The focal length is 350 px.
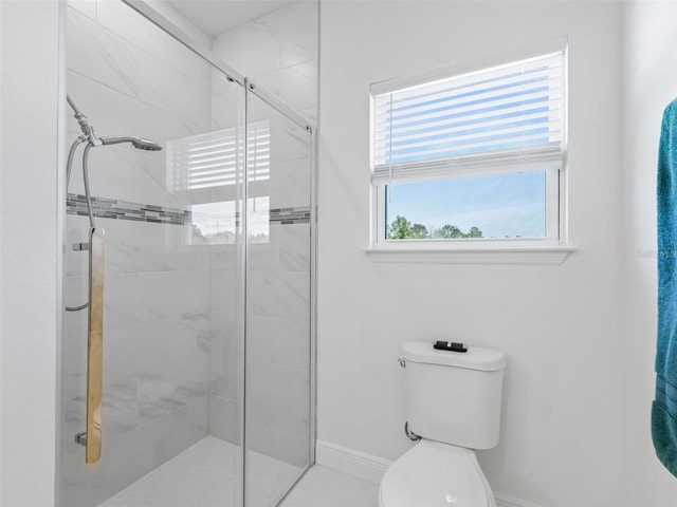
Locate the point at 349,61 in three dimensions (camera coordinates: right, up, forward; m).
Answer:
(0.06, 0.99, 1.83)

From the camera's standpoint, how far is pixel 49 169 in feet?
1.90

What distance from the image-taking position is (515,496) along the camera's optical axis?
1486mm

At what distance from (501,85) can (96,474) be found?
203 cm

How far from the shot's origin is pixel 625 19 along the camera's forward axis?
4.23 feet

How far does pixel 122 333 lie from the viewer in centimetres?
101

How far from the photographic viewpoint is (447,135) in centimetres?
166

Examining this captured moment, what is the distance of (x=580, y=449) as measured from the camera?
4.56 ft

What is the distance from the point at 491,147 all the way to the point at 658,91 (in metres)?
0.59

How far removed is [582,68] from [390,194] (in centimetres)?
92

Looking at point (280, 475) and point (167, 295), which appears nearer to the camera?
point (167, 295)

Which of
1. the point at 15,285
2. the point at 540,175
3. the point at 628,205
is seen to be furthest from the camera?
the point at 540,175

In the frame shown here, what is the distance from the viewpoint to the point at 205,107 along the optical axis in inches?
48.0

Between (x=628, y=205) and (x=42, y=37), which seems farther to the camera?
(x=628, y=205)

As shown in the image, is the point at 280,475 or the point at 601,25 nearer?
the point at 601,25

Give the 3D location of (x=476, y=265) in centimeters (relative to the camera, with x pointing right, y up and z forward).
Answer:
(61, -5, 155)

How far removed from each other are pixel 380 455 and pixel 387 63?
193 cm

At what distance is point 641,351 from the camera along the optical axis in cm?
119

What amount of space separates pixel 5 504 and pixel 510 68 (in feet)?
6.57

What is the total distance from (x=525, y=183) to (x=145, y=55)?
152 cm

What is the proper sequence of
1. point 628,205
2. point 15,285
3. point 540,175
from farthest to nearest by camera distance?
1. point 540,175
2. point 628,205
3. point 15,285

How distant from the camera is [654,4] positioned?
1081mm

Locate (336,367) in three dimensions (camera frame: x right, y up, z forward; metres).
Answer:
(-0.01, -0.60, 1.85)
